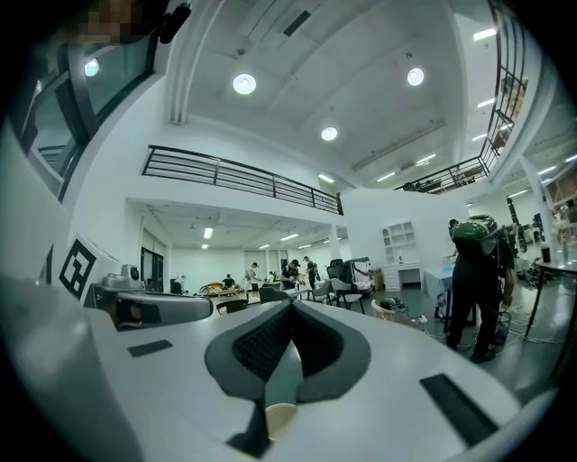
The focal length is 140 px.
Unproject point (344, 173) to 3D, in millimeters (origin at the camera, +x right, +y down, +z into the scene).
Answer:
(2812, -3068, 6500)

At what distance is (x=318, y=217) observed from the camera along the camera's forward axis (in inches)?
169.14

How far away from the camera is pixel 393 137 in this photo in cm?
459.4

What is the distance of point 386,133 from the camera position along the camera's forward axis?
4.432 metres

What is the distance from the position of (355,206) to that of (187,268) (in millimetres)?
7712

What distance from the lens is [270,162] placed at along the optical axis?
13.369 feet

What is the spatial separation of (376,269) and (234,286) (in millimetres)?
5943

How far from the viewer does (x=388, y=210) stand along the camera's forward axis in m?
3.872

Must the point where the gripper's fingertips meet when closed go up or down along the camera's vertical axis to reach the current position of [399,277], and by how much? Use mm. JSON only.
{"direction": "down", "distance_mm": 1272}

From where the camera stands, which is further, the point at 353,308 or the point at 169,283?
the point at 169,283

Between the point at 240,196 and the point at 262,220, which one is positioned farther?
the point at 262,220

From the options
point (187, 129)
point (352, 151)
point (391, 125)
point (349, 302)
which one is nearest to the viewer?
point (349, 302)

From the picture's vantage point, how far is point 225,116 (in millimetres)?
3256

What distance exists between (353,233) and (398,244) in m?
1.698

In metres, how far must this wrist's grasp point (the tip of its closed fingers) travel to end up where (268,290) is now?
2.233

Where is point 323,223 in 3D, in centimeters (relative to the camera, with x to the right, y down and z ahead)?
(107.3, -29.6, 445.0)

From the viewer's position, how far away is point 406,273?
10.862ft

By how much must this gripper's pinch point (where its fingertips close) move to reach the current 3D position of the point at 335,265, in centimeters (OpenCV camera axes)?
(110.2, 77.1, 307.2)

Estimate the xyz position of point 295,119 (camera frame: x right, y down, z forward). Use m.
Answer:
(0.153, -4.232, 4.222)

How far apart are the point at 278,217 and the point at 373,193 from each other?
11.627ft

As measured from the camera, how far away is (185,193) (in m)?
2.186

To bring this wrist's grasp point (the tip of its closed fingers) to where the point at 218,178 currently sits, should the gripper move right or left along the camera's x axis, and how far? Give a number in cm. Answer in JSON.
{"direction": "left", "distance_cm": 169.3}

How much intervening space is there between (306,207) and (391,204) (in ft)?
9.275

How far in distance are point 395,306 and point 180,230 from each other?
647.0 centimetres

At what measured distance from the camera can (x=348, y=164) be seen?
677.6 centimetres

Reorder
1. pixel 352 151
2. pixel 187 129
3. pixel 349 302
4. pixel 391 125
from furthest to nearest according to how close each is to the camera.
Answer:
pixel 352 151 → pixel 391 125 → pixel 187 129 → pixel 349 302
